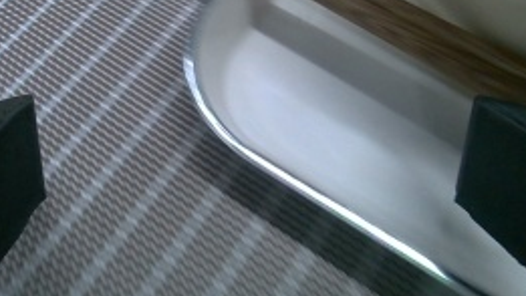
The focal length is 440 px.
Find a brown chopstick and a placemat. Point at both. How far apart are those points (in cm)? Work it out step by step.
Brown chopstick: at (484, 67), depth ≈ 9.8 cm
Placemat: at (170, 242), depth ≈ 10.3 cm
Offset across the image ≈ 8.2 cm
Depth offset = 10.3 − 9.8 = 0.5 cm
Distance = √(offset across the image² + depth offset²) = √(8.2² + 0.5²) = 8.2 cm
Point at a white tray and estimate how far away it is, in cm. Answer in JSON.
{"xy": [341, 117], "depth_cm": 11.5}
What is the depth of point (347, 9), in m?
0.113
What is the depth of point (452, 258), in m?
0.098
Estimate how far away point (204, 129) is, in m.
0.117
